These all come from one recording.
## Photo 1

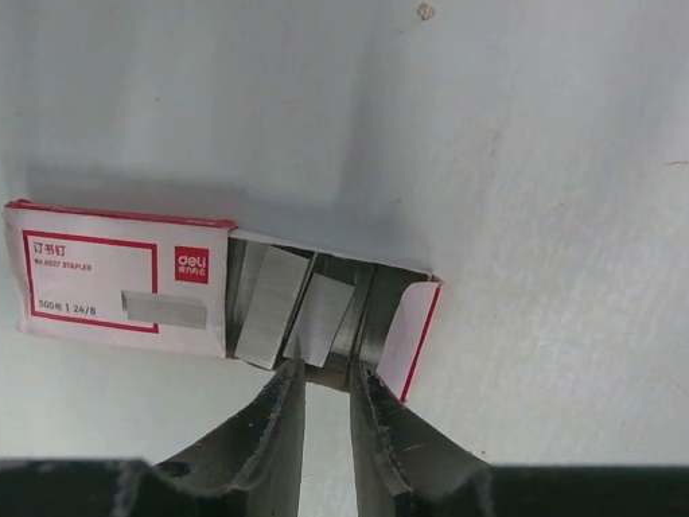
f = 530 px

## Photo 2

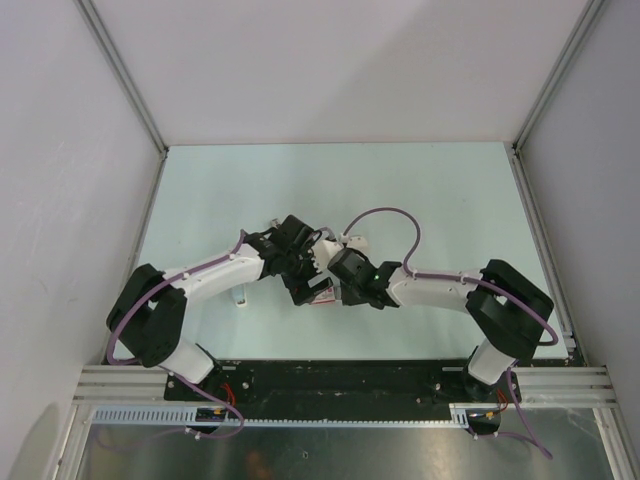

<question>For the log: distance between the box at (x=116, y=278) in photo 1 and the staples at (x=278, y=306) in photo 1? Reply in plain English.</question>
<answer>Measured point to point, the box at (x=116, y=278) in photo 1 and the staples at (x=278, y=306) in photo 1 are 4.8 centimeters apart.</answer>
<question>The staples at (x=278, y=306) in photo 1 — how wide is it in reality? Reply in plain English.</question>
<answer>From the image, the width of the staples at (x=278, y=306) in photo 1 is estimated at 1.2 centimeters.</answer>
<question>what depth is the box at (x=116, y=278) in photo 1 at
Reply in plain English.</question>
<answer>Looking through the camera, the box at (x=116, y=278) in photo 1 is about 15.2 centimeters away.</answer>
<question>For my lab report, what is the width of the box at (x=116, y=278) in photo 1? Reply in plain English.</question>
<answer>Side to side, the width of the box at (x=116, y=278) in photo 1 is about 4.0 centimeters.</answer>
